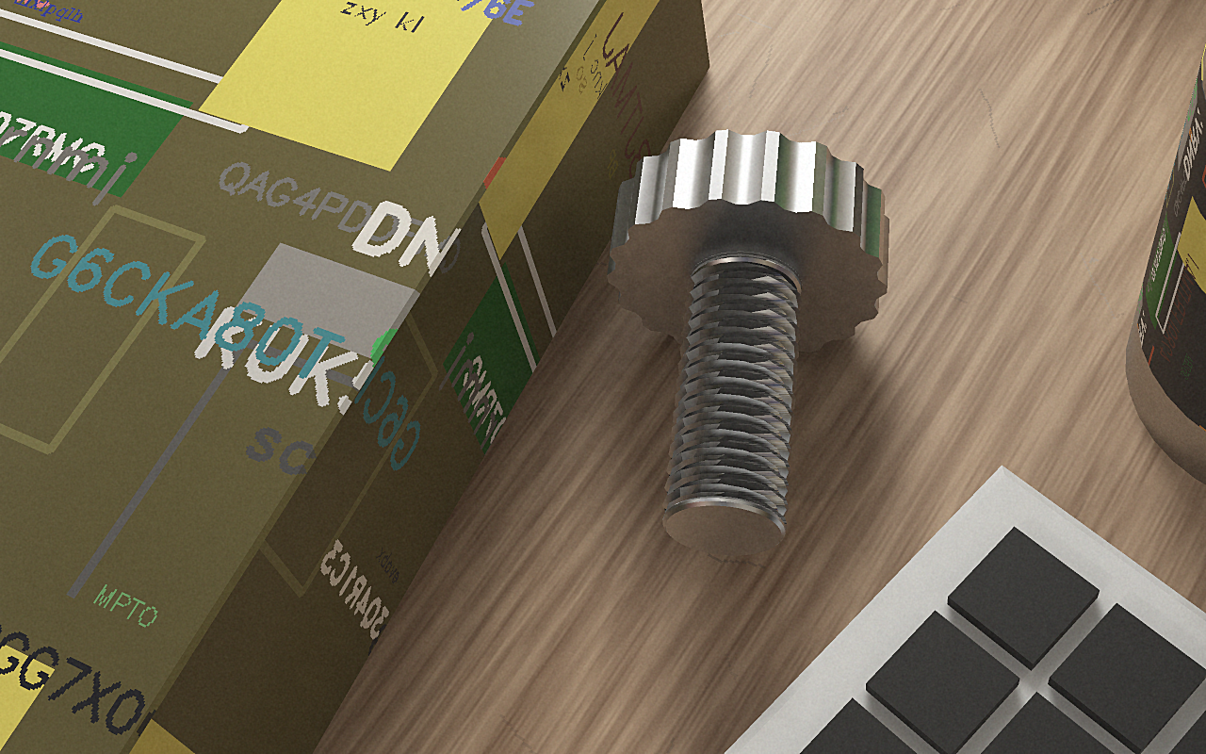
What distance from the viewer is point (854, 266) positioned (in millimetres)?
252

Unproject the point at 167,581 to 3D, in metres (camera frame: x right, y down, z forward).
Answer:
(-0.062, 0.029, 0.215)

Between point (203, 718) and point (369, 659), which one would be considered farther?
point (369, 659)

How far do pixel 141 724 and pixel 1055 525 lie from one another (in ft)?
0.460

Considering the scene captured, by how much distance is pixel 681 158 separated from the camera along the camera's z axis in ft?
0.816

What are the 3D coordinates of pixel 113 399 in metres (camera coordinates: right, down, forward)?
(-0.075, 0.003, 0.233)

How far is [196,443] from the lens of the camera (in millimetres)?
226

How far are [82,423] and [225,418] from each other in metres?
0.023

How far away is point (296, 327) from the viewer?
235mm

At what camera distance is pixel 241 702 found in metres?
0.226

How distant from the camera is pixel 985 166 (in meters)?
0.295

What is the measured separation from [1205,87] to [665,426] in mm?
111

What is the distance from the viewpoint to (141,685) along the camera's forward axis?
0.207 metres

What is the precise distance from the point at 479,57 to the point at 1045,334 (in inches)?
4.42

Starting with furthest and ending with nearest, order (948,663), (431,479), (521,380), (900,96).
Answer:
(900,96), (521,380), (431,479), (948,663)

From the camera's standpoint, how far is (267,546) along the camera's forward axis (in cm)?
21.8

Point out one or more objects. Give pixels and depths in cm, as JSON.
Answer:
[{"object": "bolt", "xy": [746, 301], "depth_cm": 24.9}]

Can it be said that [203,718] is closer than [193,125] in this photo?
Yes
